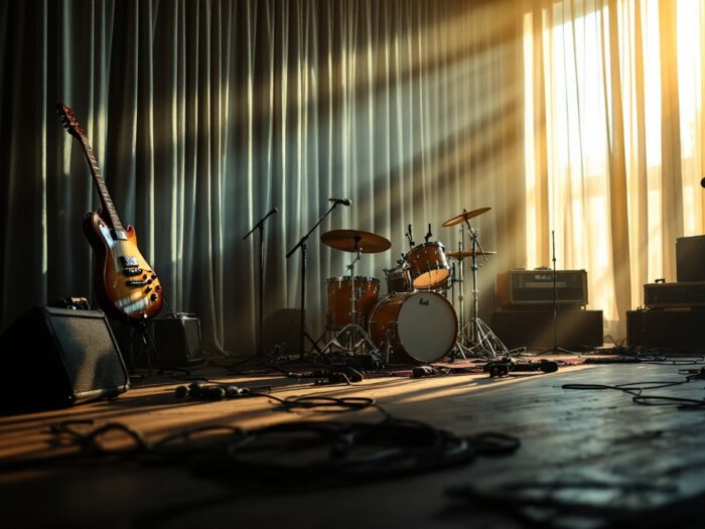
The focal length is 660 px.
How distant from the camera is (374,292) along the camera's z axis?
4799 mm

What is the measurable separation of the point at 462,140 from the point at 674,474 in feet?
19.7

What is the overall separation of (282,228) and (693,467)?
180 inches

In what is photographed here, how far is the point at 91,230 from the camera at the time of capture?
3522mm

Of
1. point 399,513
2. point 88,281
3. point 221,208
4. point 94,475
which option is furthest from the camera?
point 221,208

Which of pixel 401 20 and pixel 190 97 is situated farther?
pixel 401 20

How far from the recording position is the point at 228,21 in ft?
17.7

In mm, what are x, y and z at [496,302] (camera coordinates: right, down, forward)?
(1397, 373, 6366)

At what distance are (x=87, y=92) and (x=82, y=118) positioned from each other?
0.62ft

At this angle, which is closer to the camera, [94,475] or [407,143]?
[94,475]

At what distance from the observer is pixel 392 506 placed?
1.05 m

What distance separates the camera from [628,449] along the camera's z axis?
1.43 m

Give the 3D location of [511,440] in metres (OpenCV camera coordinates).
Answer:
(0.36, 0.40, 1.50)

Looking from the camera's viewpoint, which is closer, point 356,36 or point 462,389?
point 462,389

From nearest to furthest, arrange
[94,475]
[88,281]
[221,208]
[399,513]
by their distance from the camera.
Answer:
[399,513] → [94,475] → [88,281] → [221,208]

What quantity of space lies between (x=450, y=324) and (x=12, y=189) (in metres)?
2.95

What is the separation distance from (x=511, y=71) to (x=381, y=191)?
2108 millimetres

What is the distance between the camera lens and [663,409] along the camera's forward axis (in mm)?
2011

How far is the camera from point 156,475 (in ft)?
4.18

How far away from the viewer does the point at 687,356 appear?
451 cm

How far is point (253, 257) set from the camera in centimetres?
538

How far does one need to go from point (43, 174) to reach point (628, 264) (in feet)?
16.0

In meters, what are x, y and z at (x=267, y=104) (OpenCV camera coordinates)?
(-0.73, -1.37, 5.63)
